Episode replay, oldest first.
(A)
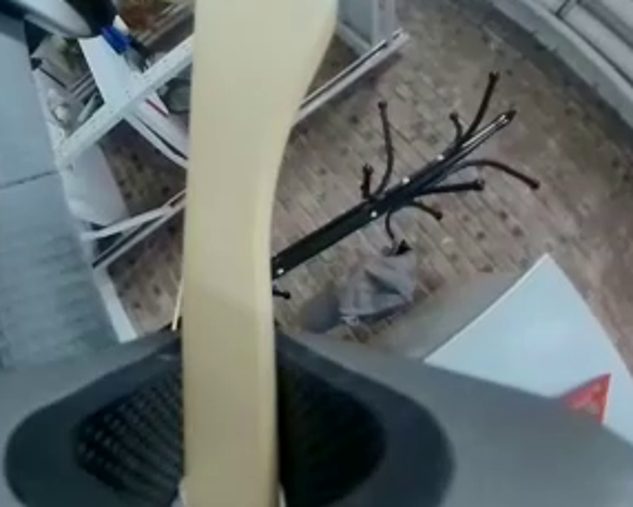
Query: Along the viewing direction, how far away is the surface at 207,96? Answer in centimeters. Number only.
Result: 9.0
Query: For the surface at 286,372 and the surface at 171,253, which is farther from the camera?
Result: surface at 171,253
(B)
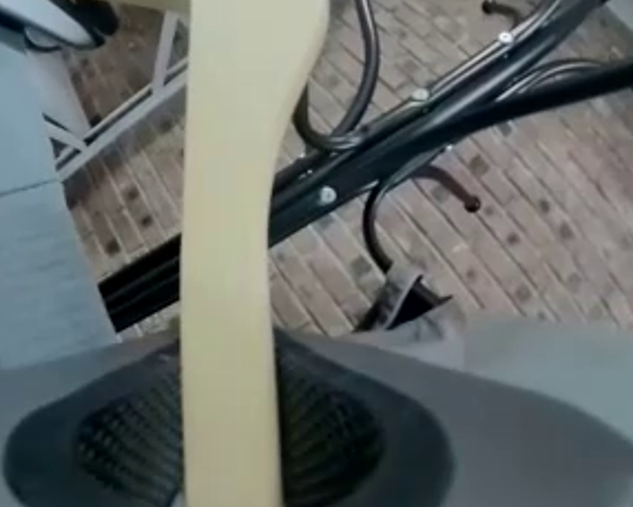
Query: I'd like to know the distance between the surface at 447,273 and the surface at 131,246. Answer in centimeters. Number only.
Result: 72.5
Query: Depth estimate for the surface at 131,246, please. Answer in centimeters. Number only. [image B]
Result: 74.8
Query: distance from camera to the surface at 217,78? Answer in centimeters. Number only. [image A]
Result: 9.0
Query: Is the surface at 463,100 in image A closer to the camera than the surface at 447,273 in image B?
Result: no
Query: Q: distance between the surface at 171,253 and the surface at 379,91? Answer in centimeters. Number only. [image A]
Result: 108.0
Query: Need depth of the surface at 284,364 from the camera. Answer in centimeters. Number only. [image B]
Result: 9.4
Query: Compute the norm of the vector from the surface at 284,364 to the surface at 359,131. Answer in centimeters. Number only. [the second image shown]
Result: 18.0
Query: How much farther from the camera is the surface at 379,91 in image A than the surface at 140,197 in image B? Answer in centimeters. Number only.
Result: 51.6
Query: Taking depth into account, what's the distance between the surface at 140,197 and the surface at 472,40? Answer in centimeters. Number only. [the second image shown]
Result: 96.4
